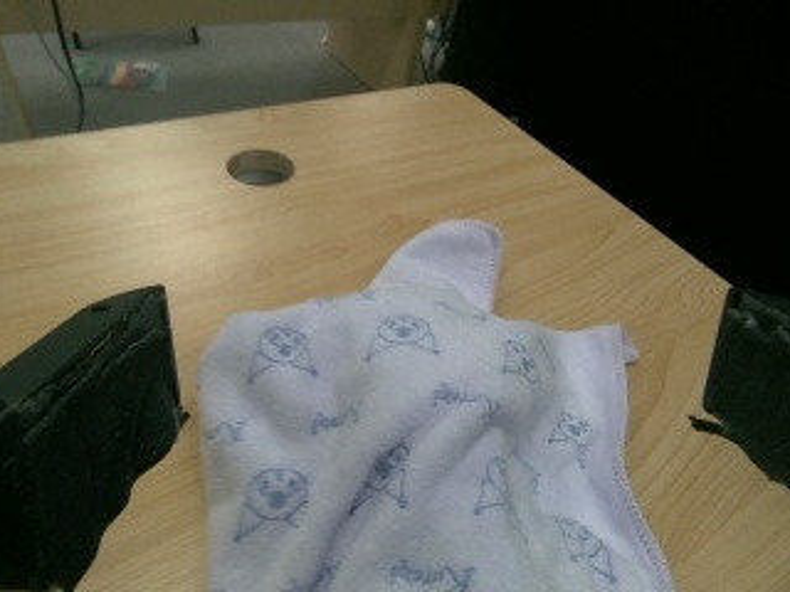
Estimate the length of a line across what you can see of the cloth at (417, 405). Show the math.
Physical span ≈ 19.8 cm
Endpoints: (201, 405), (625, 405)
Span in the image = 625 - 201 = 424 px
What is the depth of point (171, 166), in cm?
38.3
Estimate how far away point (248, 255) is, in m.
0.328
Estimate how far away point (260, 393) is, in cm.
21.3
